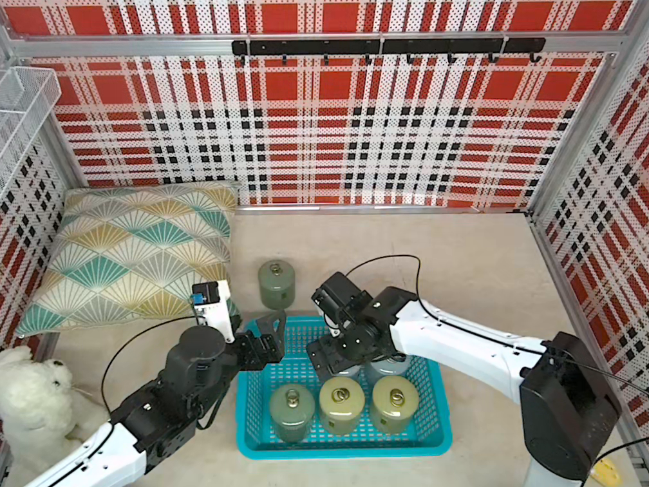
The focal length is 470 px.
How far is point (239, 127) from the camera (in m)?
1.105
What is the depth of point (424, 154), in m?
1.176
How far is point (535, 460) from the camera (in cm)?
51.6
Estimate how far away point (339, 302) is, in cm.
69.7
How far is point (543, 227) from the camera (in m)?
1.261
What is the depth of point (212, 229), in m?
1.044
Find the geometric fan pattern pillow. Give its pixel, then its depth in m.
(124, 256), 0.934 m
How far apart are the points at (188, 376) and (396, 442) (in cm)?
47.9
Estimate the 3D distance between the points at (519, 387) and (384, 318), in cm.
18.8
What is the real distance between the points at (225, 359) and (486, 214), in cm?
92.4
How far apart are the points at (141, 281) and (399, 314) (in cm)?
52.6
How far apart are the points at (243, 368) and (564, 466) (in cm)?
41.5
